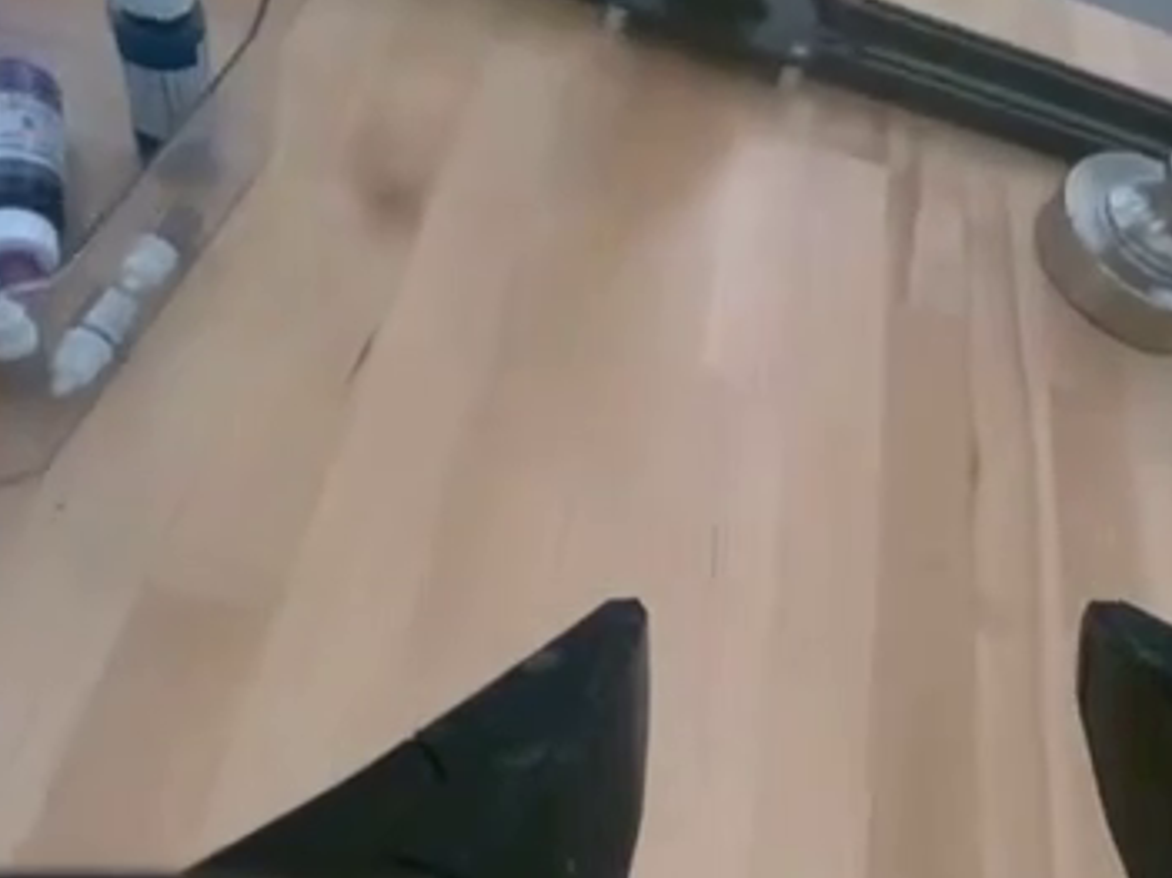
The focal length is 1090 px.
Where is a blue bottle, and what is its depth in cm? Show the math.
Location: (155, 18)
Edge pixels: (116, 35), (201, 17)
Span in pixels = √((201 − 116)² + (35 − 17)²) = 87 px
Real span ≈ 3.3 cm
Distance from the camera = focal length × real span / span in pixels = 1090 × 3.3 / 87 = 41.3 cm
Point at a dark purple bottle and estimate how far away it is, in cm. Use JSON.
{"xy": [11, 155], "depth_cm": 41.8}
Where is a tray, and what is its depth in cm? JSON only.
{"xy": [75, 352], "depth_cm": 40.5}
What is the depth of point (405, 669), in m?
0.399
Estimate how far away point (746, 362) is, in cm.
52.6
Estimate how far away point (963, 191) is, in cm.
64.6
